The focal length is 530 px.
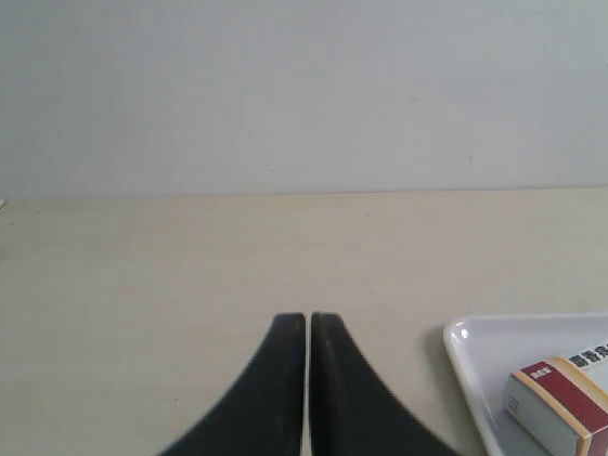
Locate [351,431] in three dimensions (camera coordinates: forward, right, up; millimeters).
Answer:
(73, 6, -27)

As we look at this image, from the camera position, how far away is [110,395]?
1.269 ft

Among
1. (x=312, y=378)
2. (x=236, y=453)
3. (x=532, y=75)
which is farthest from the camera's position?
(x=532, y=75)

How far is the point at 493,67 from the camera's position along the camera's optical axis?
571 mm

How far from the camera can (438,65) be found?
1.869ft

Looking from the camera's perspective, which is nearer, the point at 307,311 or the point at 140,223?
the point at 307,311

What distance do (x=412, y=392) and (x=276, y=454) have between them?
1.098ft

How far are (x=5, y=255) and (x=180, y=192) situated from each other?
0.198 meters

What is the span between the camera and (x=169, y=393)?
386 millimetres

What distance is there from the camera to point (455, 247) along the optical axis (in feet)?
1.807

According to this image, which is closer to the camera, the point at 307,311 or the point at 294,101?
the point at 307,311

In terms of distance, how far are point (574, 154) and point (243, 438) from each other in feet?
2.156

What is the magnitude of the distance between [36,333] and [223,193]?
0.276m

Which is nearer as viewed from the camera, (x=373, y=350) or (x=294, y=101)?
(x=373, y=350)

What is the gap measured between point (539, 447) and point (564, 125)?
15.75 inches

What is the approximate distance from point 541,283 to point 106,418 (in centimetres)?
37.9

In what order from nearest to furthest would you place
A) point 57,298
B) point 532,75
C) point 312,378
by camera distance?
point 312,378
point 57,298
point 532,75

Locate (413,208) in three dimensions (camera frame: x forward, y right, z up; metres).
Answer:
(0.632, 0.130, 0.023)

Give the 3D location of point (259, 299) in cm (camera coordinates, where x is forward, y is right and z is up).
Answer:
(48.2, -4.0, -6.4)

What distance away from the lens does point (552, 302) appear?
467mm

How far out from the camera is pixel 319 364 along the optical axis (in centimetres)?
9.4

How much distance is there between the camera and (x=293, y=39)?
0.554 metres

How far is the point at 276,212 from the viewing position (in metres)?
0.631
